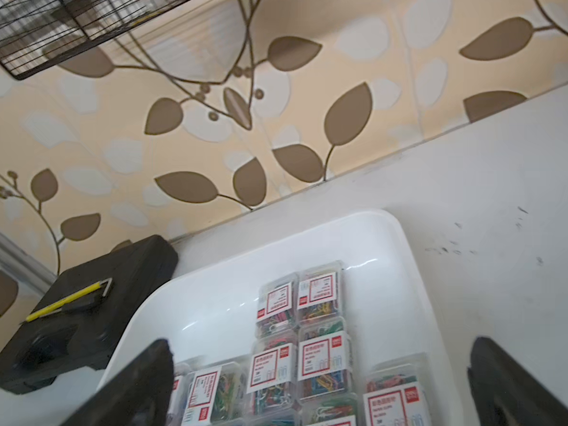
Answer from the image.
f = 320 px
Give the distance from the end effector fingertips to the tray at (200, 310).
(A) 87 centimeters
(B) 41 centimeters
B
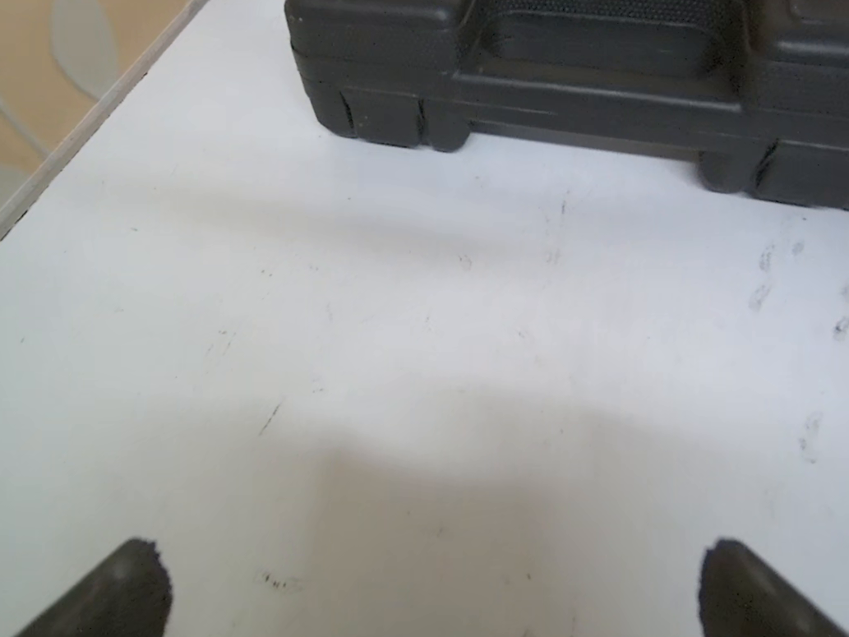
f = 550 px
Give the distance from the end effector fingertips to the black case at (823, 62).
(A) 5 centimeters
(B) 17 centimeters
(C) 11 centimeters
(D) 7 centimeters
B
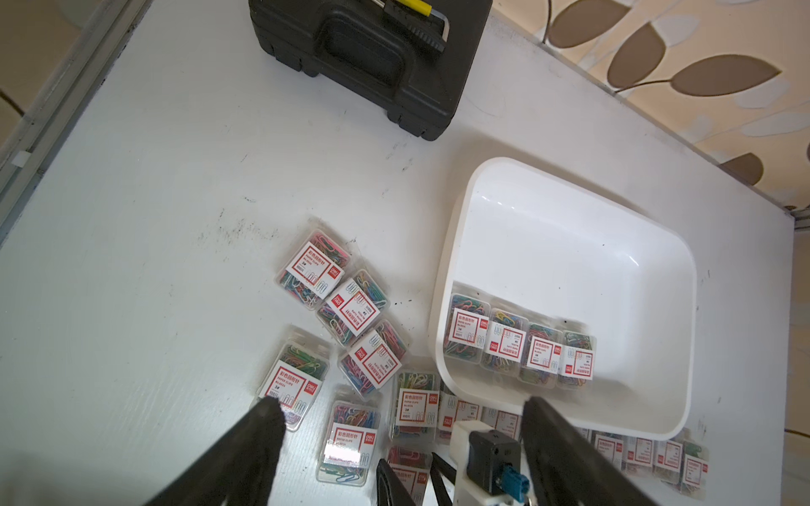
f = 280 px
Give the distance from the end effector fingertips to the black case at (338, 39).
(A) 73 centimeters
(B) 51 centimeters
(C) 35 centimeters
C
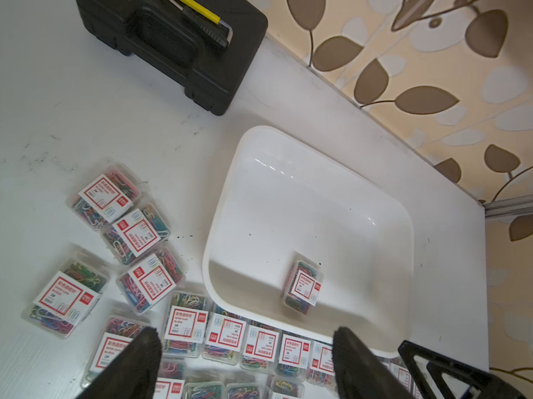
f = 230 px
Give the distance from the end effector fingertips to the black case at (144, 28).
(A) 29 centimeters
(B) 41 centimeters
B
